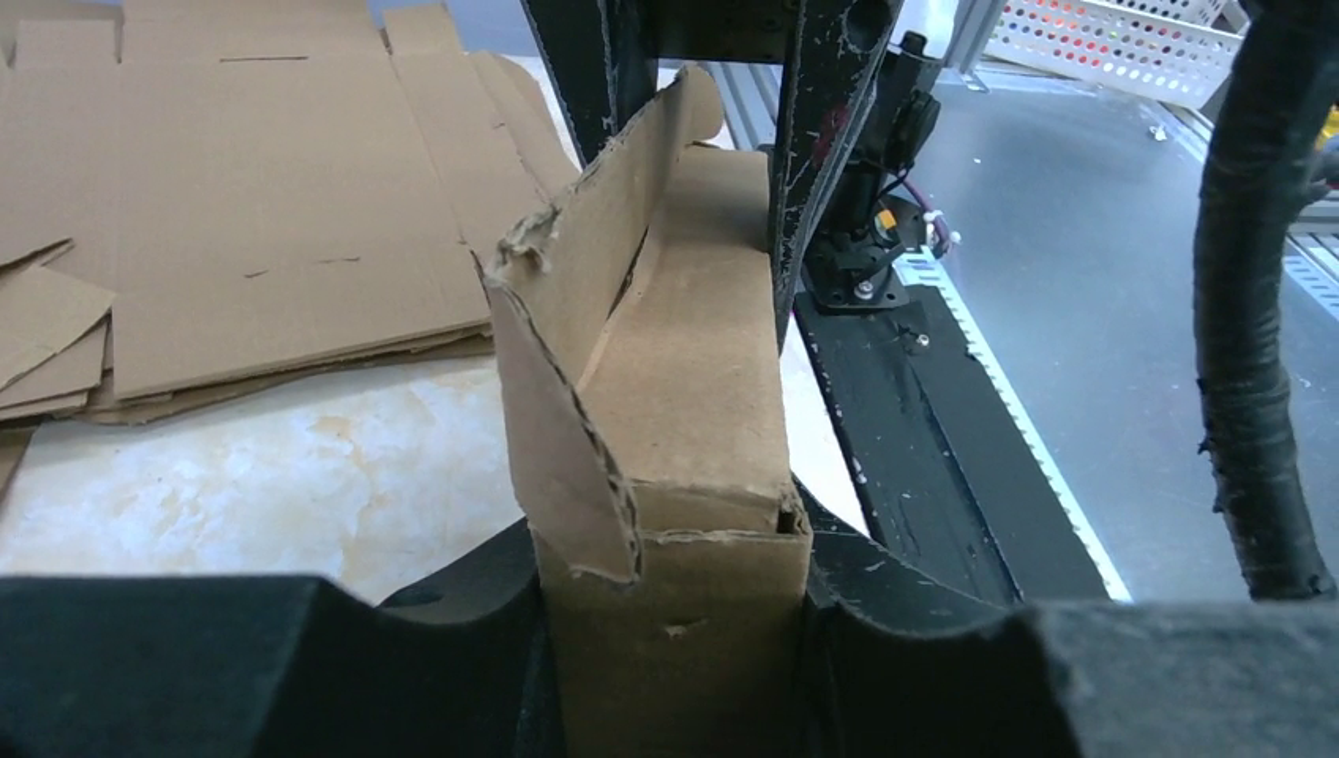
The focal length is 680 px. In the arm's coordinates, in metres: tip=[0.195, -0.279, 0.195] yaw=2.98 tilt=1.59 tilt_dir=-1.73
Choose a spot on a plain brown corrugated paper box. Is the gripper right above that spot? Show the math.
Plain brown corrugated paper box: at (657, 498)
Going straight down, the gripper lands at: (680, 467)
Offset right in the picture ≈ -0.008 m
Offset up in the picture ≈ -0.043 m
Picture right, in the arm's axes = (cos(yaw), sin(yaw)) = (cos(2.98), sin(2.98)) = (-0.987, 0.161)
Picture up, in the arm's axes = (-sin(yaw), cos(yaw)) = (-0.161, -0.987)
Move = offset right × picture right + offset up × picture up = -0.008 × (-0.987, 0.161) + (-0.043) × (-0.161, -0.987) = (0.015, 0.041) m
Goal = tip + move = (0.195, -0.279) + (0.015, 0.041) = (0.210, -0.238) m
Distance to move = √(0.015² + 0.041²) = 0.044 m
Lined up (within 0.02 m)? 0.044 ≥ 0.02, so no
